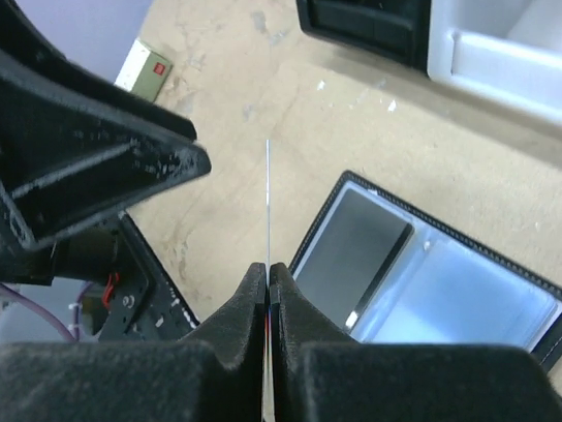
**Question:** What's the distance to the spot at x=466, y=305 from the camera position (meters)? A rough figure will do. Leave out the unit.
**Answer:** 0.20

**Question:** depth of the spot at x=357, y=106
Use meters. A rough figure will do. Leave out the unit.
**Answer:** 0.29

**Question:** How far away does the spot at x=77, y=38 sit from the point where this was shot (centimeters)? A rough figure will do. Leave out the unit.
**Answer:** 60

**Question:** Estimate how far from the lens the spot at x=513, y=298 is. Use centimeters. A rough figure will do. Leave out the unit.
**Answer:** 19

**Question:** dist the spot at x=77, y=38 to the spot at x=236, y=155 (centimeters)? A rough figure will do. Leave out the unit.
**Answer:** 40

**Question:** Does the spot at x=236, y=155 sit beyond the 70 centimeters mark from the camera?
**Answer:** no

